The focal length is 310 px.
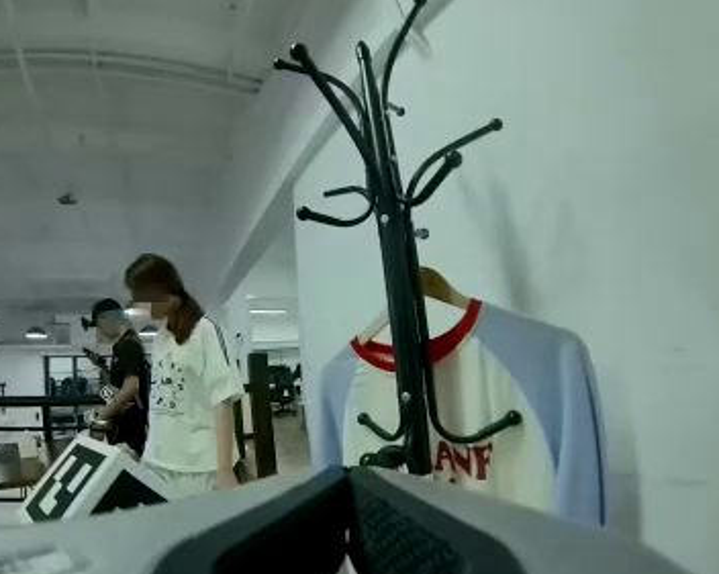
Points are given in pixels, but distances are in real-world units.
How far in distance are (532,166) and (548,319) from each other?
1.011 ft

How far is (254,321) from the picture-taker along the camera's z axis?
5.475 meters

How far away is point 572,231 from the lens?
501 mm

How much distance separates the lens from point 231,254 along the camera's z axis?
2907mm

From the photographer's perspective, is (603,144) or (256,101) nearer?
(603,144)

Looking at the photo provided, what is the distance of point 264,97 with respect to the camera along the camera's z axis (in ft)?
7.343

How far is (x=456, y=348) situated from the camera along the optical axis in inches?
17.22

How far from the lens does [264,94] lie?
7.339 ft

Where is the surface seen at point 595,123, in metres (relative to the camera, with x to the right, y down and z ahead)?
(0.429, -0.303, 0.457)

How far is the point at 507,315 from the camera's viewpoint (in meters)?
0.406

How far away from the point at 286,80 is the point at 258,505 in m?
2.338

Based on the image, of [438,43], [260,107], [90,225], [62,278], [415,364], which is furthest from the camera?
[62,278]

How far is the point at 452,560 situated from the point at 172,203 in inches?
184.31

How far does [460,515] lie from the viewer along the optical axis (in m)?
0.072

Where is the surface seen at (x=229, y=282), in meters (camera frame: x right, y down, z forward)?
(-1.571, -0.063, 3.560)

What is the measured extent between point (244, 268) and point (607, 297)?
3129mm

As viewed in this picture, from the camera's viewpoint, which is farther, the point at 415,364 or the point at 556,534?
the point at 415,364

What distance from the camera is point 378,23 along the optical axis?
0.940m

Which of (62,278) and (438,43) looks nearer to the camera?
(438,43)

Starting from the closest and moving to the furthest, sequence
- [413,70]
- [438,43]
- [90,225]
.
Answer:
[438,43]
[413,70]
[90,225]

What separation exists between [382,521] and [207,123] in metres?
3.557

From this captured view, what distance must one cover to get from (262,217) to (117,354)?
134.4cm

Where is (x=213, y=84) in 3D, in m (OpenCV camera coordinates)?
(-1.203, -1.722, 2.210)
